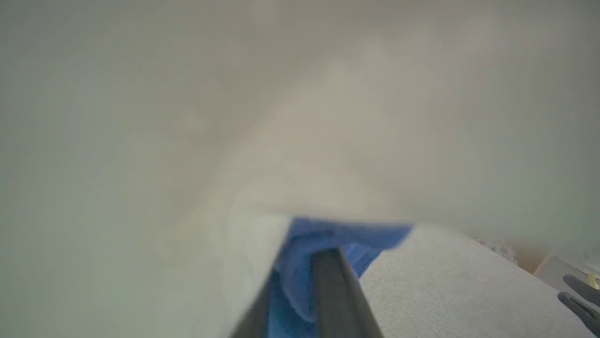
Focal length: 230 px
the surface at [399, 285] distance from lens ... 43.8 cm
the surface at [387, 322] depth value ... 35.8 cm
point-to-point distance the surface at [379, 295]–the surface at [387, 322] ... 5.3 cm
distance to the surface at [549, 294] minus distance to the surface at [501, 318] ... 6.9 cm
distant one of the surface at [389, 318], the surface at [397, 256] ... The surface at [397, 256]
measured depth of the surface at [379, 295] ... 40.8 cm
